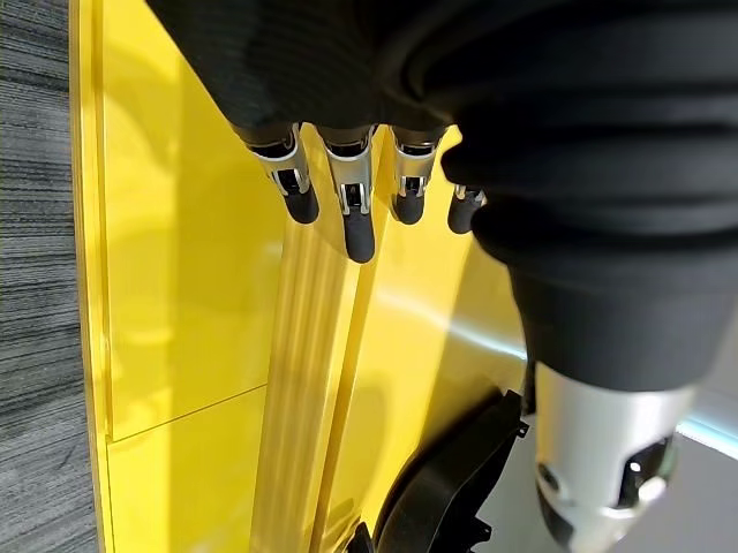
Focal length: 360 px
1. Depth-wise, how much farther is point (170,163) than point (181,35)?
35.7 cm
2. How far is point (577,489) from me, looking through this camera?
7.1 cm
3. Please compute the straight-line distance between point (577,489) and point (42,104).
69.2 cm
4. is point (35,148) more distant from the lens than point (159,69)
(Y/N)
Y
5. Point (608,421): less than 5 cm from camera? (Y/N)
N
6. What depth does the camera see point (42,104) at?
47.2 cm
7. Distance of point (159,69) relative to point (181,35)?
42.8 cm
